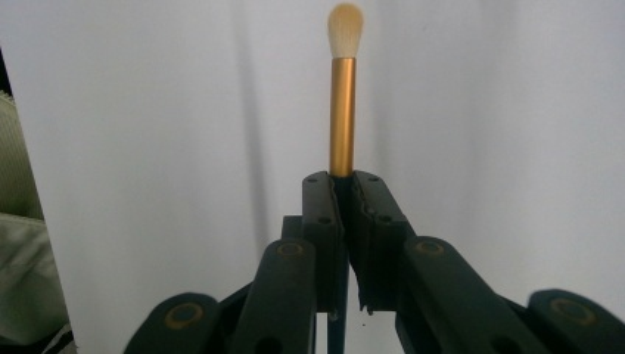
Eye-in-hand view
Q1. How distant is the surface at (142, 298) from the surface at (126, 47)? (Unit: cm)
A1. 14 centimetres

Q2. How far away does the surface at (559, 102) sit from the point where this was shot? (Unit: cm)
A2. 18 centimetres

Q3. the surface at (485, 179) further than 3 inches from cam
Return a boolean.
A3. True

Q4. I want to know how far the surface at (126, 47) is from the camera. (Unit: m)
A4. 0.17 metres

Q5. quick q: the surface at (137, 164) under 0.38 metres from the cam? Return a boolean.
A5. True

